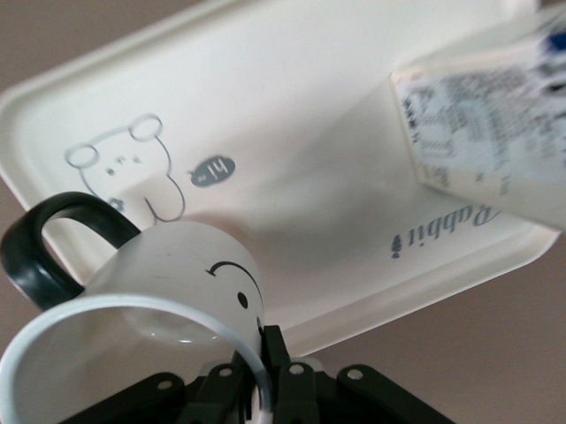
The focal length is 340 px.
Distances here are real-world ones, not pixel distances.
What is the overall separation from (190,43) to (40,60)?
0.266 feet

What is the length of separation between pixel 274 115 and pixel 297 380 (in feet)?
0.47

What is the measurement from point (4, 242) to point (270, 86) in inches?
5.71

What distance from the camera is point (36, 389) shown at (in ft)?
0.40

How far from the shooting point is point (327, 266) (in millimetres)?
233

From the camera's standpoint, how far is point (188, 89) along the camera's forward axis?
0.19 meters

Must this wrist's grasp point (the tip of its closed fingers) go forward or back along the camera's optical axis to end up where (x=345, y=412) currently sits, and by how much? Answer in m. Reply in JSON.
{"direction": "back", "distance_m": 0.063}

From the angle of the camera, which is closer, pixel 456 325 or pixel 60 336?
pixel 60 336

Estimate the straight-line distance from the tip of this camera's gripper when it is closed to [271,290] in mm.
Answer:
71

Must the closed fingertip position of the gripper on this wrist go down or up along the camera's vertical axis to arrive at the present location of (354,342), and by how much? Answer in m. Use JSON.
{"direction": "down", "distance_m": 0.032}

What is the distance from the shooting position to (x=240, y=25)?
0.18 m

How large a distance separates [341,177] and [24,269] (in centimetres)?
16.6

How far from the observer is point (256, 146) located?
0.673 feet

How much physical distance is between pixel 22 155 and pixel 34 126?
19mm

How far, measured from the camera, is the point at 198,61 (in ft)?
0.62

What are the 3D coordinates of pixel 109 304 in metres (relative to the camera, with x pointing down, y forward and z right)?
(0.027, 0.104, -0.054)

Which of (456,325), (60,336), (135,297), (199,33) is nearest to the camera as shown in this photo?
(135,297)

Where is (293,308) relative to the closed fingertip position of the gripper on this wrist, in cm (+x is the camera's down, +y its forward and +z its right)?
(0.3, 7.6, 1.6)

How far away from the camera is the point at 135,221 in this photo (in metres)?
0.21

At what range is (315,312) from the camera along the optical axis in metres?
0.24

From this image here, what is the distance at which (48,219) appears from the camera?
124 millimetres

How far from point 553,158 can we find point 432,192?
0.10 meters

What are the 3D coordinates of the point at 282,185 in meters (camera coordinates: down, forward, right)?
(-0.019, 0.214, -0.002)

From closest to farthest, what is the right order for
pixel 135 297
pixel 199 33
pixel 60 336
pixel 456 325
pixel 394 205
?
1. pixel 135 297
2. pixel 60 336
3. pixel 199 33
4. pixel 394 205
5. pixel 456 325

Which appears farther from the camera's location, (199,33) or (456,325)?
(456,325)

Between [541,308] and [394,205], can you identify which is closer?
[394,205]

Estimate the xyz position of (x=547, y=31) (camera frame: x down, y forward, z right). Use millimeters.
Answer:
(-58, 107, 82)
